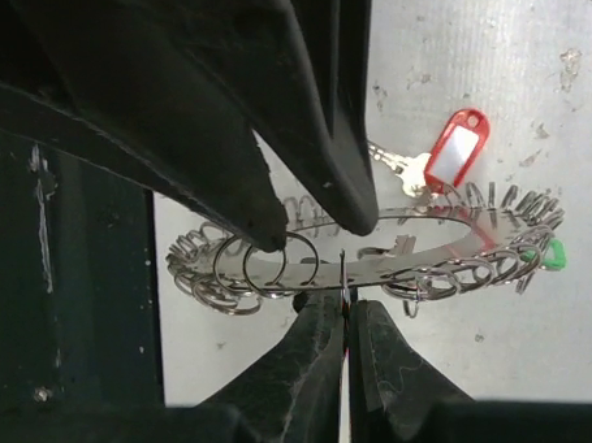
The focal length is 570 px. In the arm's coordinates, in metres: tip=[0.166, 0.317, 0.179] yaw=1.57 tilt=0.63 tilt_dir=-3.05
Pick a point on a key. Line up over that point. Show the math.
Key: at (407, 166)
Going straight down, the gripper lands at: (371, 193)
Gap right in the picture ≈ 0.020 m
Gap up in the picture ≈ 0.015 m
Picture right, in the arm's axes = (cos(yaw), sin(yaw)) = (cos(1.57), sin(1.57)) = (0.001, 1.000)
Picture up, in the arm's axes = (-sin(yaw), cos(yaw)) = (-1.000, 0.001)
Move = gap right × picture right + gap up × picture up = 0.020 × (0.001, 1.000) + 0.015 × (-1.000, 0.001) = (-0.015, 0.020) m
Goal = tip + move = (0.166, 0.317) + (-0.015, 0.020) = (0.151, 0.337) m
Distance to move = √((-0.015)² + 0.020²) = 0.025 m
Lined up to begin with (within 0.02 m)? 0.025 ≥ 0.02, so no
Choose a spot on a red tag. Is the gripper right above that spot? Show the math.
Red tag: at (458, 147)
Going straight down, the gripper lands at: (371, 193)
Gap right in the picture ≈ 0.047 m
Gap up in the picture ≈ 0.026 m
Picture right, in the arm's axes = (cos(yaw), sin(yaw)) = (cos(1.57), sin(1.57)) = (0.001, 1.000)
Picture up, in the arm's axes = (-sin(yaw), cos(yaw)) = (-1.000, 0.001)
Move = gap right × picture right + gap up × picture up = 0.047 × (0.001, 1.000) + 0.026 × (-1.000, 0.001) = (-0.026, 0.047) m
Goal = tip + move = (0.166, 0.317) + (-0.026, 0.047) = (0.140, 0.364) m
Distance to move = √((-0.026)² + 0.047²) = 0.054 m
Lined up (within 0.02 m)? 0.054 ≥ 0.02, so no
